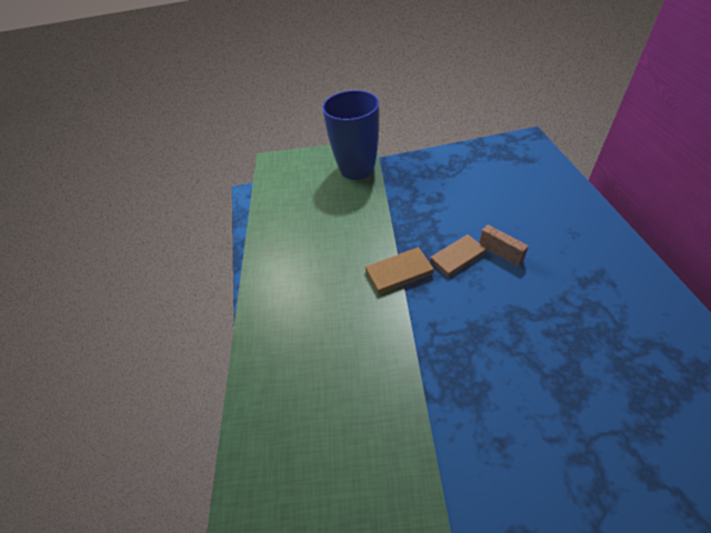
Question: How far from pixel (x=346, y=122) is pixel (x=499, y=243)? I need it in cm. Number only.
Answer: 28.2

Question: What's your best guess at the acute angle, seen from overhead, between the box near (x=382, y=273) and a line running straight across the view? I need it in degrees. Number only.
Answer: 22

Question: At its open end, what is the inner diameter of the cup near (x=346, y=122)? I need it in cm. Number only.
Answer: 8.2

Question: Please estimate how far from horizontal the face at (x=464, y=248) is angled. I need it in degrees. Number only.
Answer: 0

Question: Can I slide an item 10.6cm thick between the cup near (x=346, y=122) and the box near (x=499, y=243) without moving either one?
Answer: Yes.

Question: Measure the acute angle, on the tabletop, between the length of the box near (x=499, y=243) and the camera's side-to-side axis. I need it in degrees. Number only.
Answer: 45

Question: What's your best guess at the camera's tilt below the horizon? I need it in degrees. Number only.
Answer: 50

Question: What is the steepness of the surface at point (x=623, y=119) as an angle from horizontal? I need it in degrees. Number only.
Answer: 90

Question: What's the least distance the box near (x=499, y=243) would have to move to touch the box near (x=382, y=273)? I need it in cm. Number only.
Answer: 8.4

